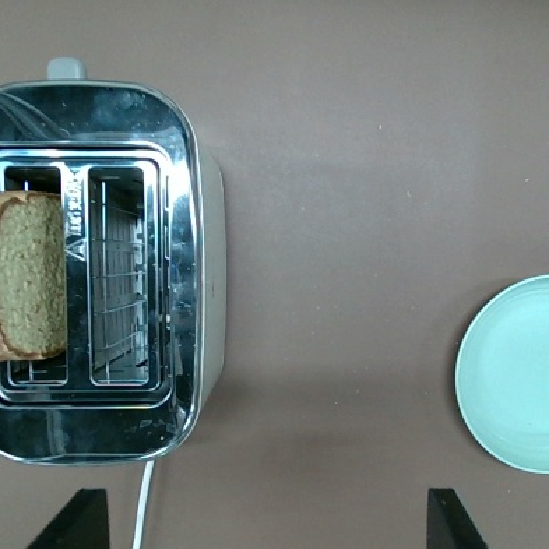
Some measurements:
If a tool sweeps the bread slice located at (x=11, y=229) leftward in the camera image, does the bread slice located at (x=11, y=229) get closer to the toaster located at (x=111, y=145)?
no
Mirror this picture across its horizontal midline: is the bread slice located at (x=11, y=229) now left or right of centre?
left
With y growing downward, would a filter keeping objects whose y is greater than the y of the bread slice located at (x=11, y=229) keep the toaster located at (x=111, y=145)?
no
